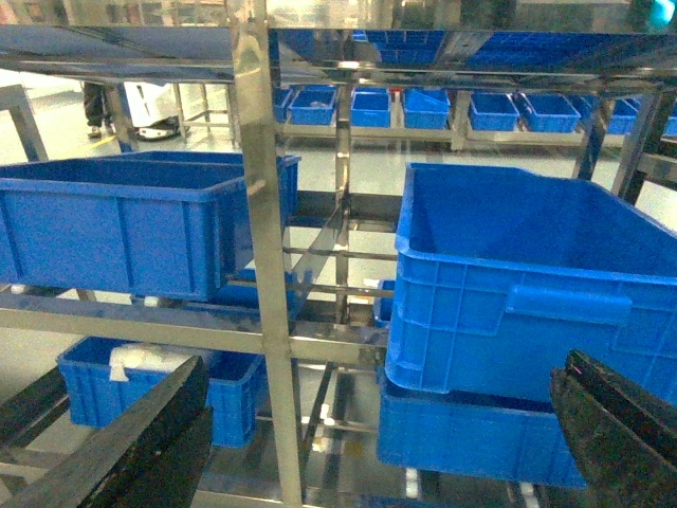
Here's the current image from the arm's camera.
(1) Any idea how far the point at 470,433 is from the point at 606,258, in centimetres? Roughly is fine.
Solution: 41 cm
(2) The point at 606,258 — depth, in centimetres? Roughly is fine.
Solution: 64 cm
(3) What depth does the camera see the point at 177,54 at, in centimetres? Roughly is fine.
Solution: 63 cm
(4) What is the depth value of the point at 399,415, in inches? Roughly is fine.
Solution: 33 in
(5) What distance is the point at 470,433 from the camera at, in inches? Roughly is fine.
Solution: 33 in
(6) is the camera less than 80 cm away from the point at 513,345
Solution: Yes
